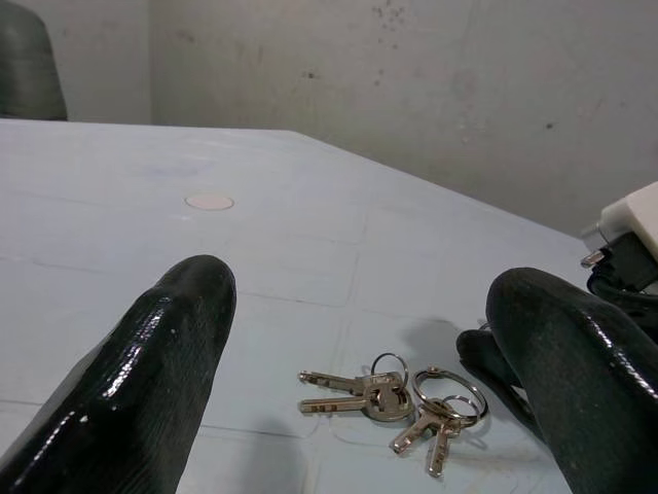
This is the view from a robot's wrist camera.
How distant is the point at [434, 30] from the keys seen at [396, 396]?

about 78.9 cm

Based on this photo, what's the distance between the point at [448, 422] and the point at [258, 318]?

about 12.3 cm

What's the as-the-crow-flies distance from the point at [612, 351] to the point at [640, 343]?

about 0.5 cm

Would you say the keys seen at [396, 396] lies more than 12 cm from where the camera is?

yes

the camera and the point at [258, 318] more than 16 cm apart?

yes

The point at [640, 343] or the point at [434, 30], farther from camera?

the point at [434, 30]

